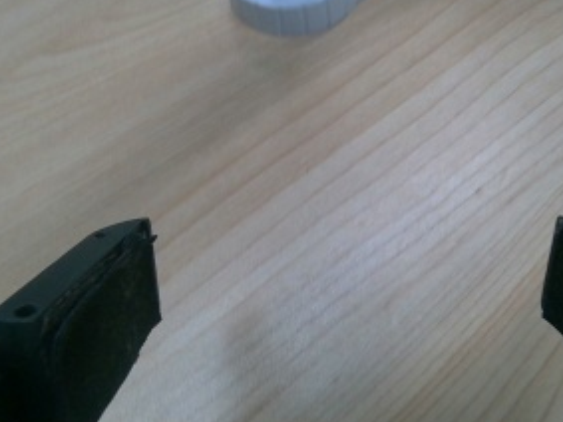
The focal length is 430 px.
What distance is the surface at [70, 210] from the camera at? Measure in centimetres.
roughly 16.6 centimetres
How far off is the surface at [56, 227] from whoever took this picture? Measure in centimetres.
roughly 16.5 centimetres
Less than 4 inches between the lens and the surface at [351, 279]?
no
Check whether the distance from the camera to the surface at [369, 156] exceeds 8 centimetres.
yes
